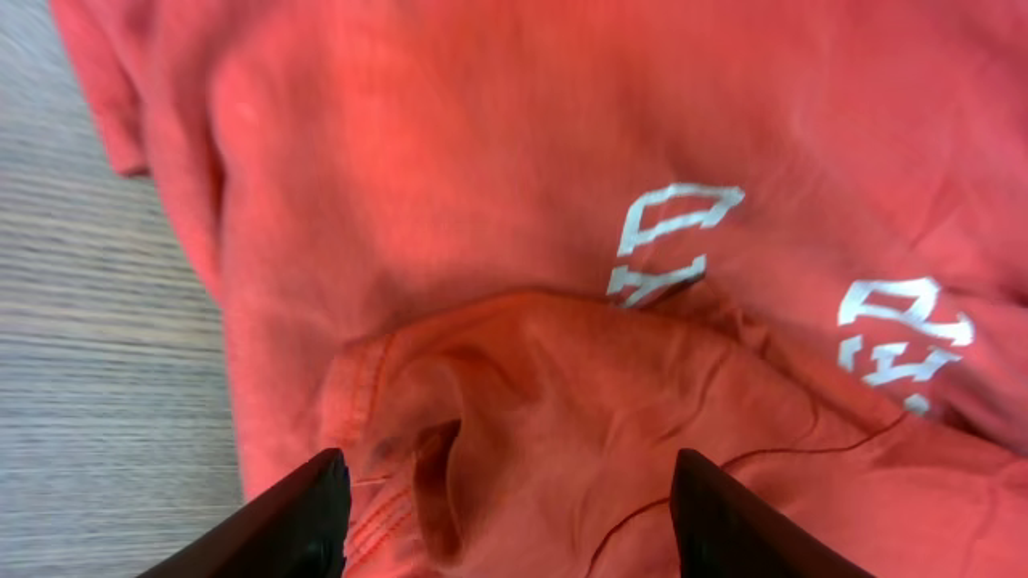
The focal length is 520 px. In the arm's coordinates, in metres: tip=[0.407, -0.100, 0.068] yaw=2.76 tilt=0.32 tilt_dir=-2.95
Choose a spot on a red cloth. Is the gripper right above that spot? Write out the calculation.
Red cloth: pixel (526, 403)
Where the gripper would land: (452, 343)
Gap right in the image ≈ 0.021 m
Gap up in the image ≈ -0.020 m
Image right, in the arm's axes = (cos(yaw), sin(yaw)) = (cos(2.76), sin(2.76)) = (-0.928, 0.372)
Image up, in the arm's axes = (-sin(yaw), cos(yaw)) = (-0.372, -0.928)
Move = gap right × image right + gap up × image up = 0.021 × (-0.928, 0.372) + (-0.020) × (-0.372, -0.928) = (-0.012, 0.026) m
Target = tip + move = (0.407, -0.100) + (-0.012, 0.026) = (0.395, -0.074) m
Length of the move = √((-0.012)² + 0.026²) = 0.029 m
Lined up (within 0.02 m)? 0.029 ≥ 0.02, so no
